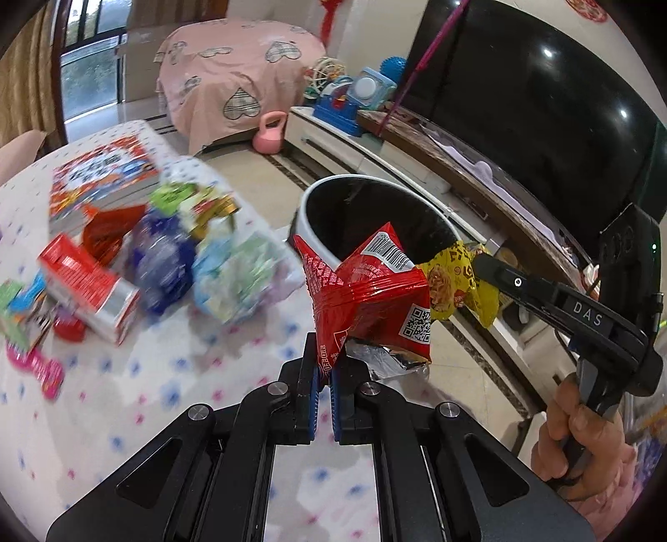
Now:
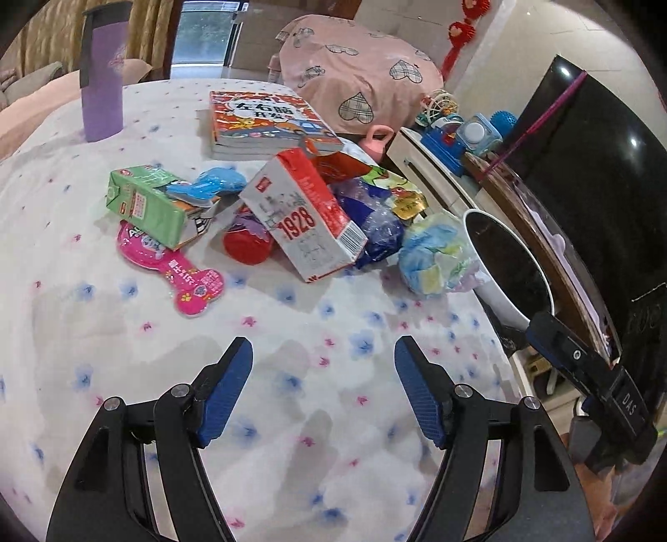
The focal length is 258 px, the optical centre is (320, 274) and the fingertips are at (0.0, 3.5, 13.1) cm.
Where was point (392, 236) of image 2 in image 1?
[175, 270]
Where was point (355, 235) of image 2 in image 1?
[118, 297]
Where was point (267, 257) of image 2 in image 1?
[85, 333]
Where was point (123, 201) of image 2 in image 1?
out of view
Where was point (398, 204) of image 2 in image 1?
[199, 222]
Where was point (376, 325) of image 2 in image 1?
[182, 372]
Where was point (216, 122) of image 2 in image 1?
[50, 208]
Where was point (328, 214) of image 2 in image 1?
[93, 286]
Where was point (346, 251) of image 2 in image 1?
[107, 319]
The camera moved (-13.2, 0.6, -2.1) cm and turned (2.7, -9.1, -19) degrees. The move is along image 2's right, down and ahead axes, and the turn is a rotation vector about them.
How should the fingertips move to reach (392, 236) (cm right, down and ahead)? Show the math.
Match in image 1: (175, 270)
Lens distortion: too large to triangulate
Estimated depth ≈ 20.4 cm
Right of the camera ≈ 5.9 cm
Down from the camera ≈ -3.1 cm
Offset = (right, down, depth) - fingertips = (5.9, -3.1, 20.4) - (0.0, 3.5, 13.1) = (5.9, -6.6, 7.3) cm
Would closing now pinch that exact spot? no
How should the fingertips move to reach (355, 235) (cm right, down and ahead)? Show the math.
Match in image 1: (118, 297)
Lens distortion: too large to triangulate
Estimated depth ≈ 17.2 cm
Right of the camera = (x - centre x) * depth / focal length = (355 - 320) * 17.2 / 258 = 2.3 cm
Down from the camera = (y - centre y) * depth / focal length = (235 - 274) * 17.2 / 258 = -2.6 cm
Offset = (right, down, depth) - fingertips = (2.3, -2.6, 17.2) - (0.0, 3.5, 13.1) = (2.3, -6.1, 4.1) cm
Would closing now pinch that exact spot? no
